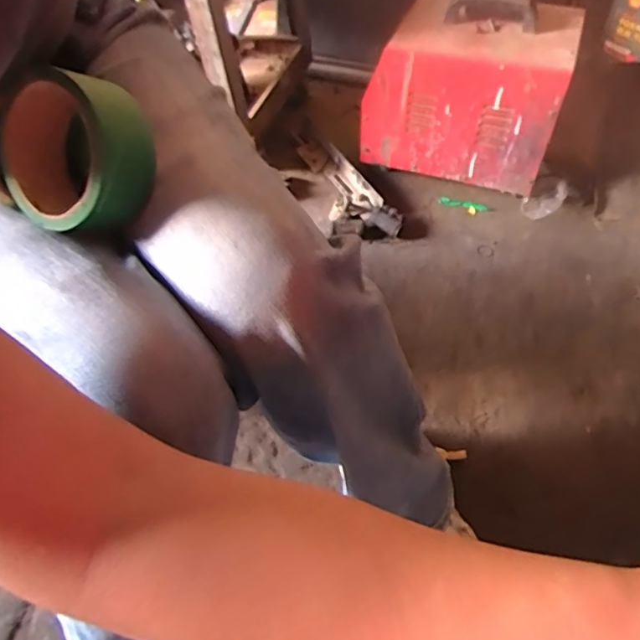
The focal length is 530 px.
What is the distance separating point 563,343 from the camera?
845mm

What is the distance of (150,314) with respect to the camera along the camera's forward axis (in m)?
0.303

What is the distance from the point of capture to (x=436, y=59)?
0.878 metres

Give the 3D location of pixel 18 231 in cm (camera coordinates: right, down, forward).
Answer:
(-19.2, -5.6, 33.9)

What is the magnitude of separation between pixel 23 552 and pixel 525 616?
0.596 ft

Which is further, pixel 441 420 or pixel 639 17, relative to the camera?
pixel 639 17

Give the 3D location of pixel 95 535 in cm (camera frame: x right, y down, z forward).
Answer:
(-8.2, 7.8, 19.3)

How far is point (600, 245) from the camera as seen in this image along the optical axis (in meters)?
0.967

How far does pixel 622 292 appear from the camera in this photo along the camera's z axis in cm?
88.5

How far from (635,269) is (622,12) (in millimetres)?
564

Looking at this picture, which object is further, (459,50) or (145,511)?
(459,50)

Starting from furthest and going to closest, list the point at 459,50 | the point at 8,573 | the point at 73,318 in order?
1. the point at 459,50
2. the point at 73,318
3. the point at 8,573

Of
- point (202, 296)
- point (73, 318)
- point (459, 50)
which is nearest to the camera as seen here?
point (73, 318)

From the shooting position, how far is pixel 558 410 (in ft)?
2.559

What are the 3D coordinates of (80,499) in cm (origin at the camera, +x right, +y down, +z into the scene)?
(-8.8, 6.6, 19.5)

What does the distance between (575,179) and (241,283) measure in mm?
915

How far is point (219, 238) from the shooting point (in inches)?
12.43

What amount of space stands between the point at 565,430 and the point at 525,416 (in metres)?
0.055

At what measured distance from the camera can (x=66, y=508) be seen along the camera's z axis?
19.1 cm

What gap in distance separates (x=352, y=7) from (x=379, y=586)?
125.9 cm

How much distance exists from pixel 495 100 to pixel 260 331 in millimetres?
736

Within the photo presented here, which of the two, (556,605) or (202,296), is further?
(202,296)

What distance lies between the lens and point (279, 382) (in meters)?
0.350
